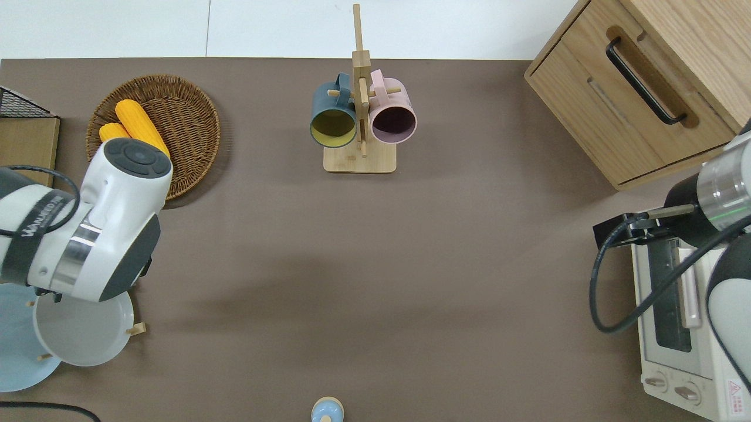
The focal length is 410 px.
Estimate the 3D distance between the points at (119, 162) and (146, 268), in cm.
29.7
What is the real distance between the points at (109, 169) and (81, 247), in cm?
8.4
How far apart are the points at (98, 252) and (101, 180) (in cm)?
7.7
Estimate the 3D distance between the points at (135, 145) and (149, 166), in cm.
3.4
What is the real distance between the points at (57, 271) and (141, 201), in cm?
9.8
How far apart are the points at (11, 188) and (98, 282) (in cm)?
11.5
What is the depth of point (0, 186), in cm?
37.6
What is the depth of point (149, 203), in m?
0.45
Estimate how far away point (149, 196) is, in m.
0.45
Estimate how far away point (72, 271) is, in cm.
39.2
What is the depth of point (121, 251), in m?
0.41
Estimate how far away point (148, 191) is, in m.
0.44
